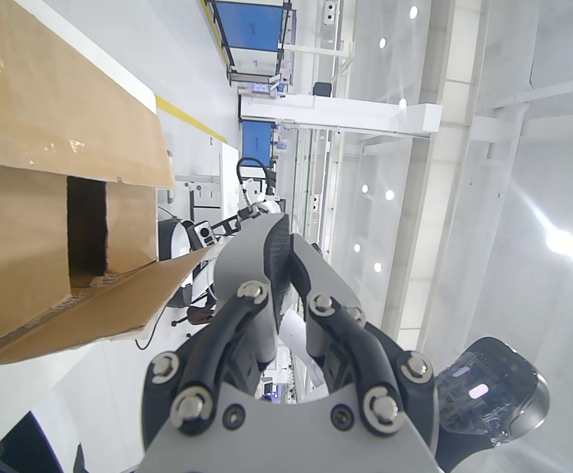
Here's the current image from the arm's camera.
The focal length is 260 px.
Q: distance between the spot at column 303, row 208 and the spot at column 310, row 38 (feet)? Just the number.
13.3
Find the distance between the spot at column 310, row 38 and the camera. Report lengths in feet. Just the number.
18.3
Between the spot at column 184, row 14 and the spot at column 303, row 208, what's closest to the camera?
spot at column 184, row 14
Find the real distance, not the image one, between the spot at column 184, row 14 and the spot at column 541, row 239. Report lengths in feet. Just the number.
17.8
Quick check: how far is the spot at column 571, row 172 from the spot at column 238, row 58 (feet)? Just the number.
18.2
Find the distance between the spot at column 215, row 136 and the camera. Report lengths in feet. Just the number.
14.3
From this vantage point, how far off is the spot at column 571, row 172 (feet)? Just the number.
10.1
